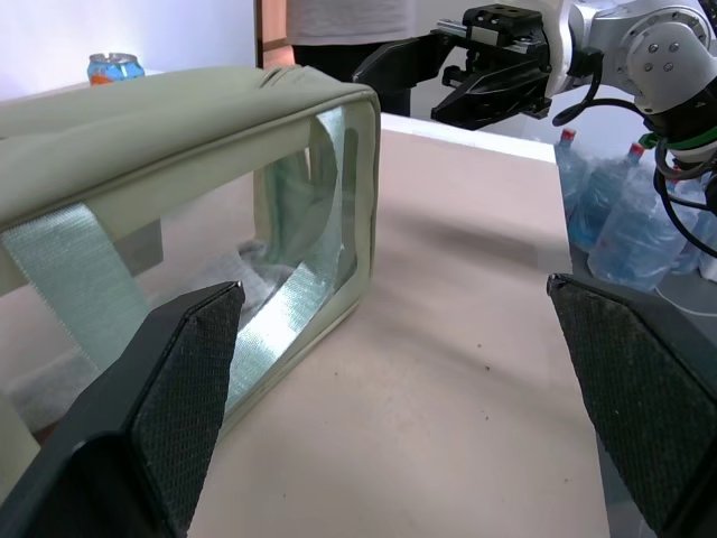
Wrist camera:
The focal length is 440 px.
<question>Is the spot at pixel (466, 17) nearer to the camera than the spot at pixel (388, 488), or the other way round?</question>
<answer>the spot at pixel (388, 488)</answer>
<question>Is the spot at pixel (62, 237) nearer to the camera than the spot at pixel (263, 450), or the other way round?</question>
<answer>the spot at pixel (62, 237)</answer>
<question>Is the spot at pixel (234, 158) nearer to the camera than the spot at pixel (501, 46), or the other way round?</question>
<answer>the spot at pixel (234, 158)</answer>
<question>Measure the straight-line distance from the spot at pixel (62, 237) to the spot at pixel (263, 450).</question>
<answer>approximately 14.0 cm</answer>
